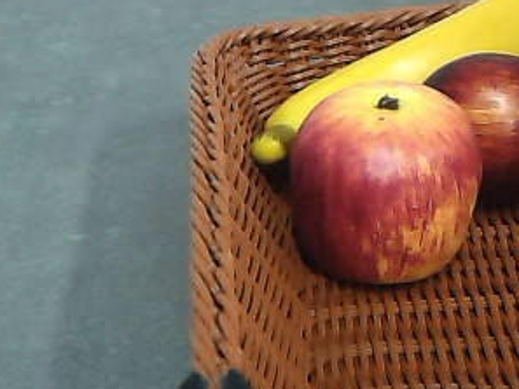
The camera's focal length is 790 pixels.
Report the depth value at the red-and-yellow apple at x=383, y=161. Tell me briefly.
0.266 meters.

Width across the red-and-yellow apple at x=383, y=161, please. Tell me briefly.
It measures about 0.067 meters.

